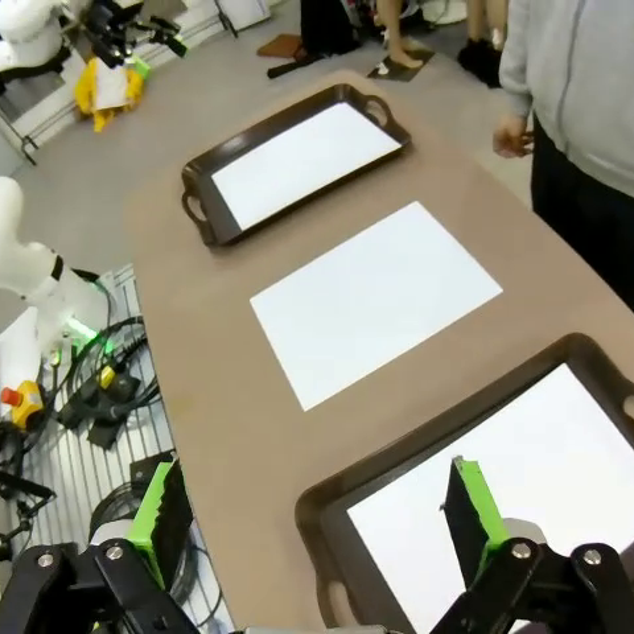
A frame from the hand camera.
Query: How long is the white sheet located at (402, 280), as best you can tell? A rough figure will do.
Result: 297 mm.
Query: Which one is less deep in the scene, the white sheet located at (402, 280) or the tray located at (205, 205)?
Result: The white sheet.
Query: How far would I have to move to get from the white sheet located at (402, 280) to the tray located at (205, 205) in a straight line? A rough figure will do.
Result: 422 mm.
